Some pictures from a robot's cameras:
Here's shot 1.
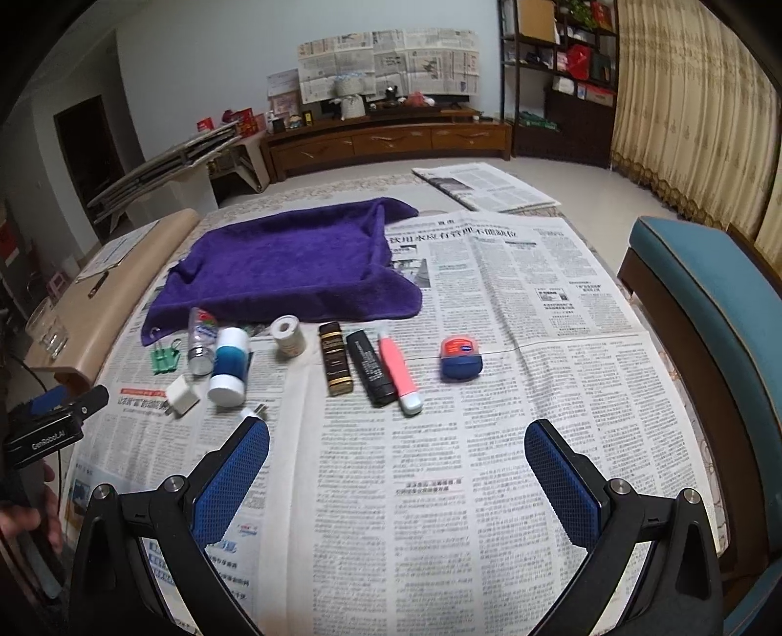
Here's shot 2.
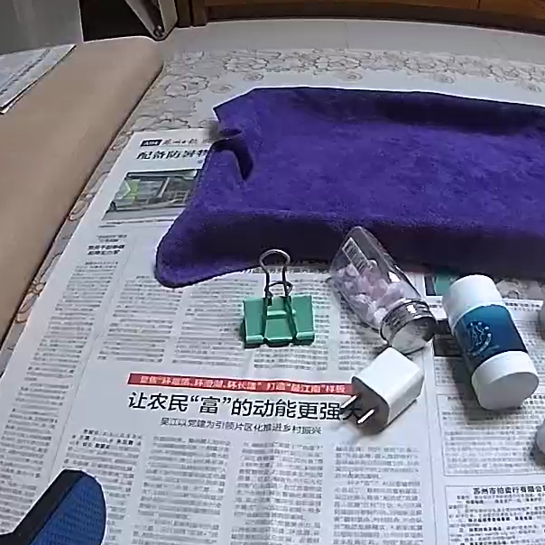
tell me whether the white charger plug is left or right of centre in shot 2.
right
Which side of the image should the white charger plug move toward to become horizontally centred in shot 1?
right
